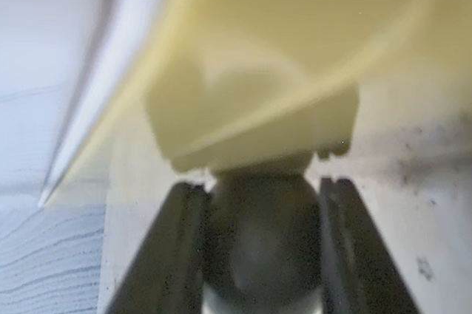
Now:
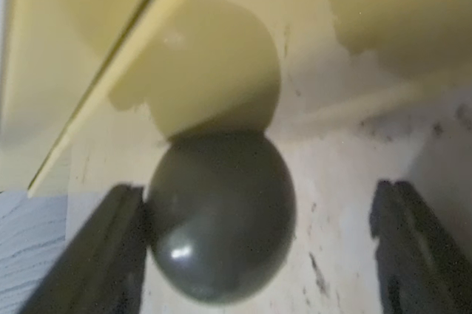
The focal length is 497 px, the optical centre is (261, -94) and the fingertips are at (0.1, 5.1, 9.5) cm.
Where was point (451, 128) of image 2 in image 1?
out of view
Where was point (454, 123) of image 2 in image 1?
out of view
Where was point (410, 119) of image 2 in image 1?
[456, 186]
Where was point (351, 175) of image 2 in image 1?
[391, 231]
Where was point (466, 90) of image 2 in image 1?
out of view
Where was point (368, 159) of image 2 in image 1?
[410, 218]
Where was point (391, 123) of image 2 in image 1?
[436, 186]
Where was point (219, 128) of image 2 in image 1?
[266, 170]
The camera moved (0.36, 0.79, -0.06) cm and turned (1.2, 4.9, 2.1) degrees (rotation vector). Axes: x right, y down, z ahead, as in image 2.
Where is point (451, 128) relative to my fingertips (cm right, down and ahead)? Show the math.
In image 1: out of view, so can't triangulate
Depth ≈ 8.7 cm
Right of the camera ≈ 3.3 cm
Down from the camera ≈ 3.6 cm
Offset = (right, down, depth) - fingertips = (3.3, 3.6, 8.7) - (0.1, 5.1, 9.5) = (3.2, -1.5, -0.8) cm
Would closing now pinch that exact spot? maybe
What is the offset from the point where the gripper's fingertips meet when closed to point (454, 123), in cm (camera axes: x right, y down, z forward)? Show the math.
In image 1: out of view, so can't triangulate
Depth ≈ 8.7 cm
Right of the camera ≈ 3.4 cm
Down from the camera ≈ 3.5 cm
Offset = (right, down, depth) - fingertips = (3.4, 3.5, 8.7) - (0.1, 5.1, 9.5) = (3.3, -1.6, -0.8) cm
Would closing now pinch that exact spot? maybe
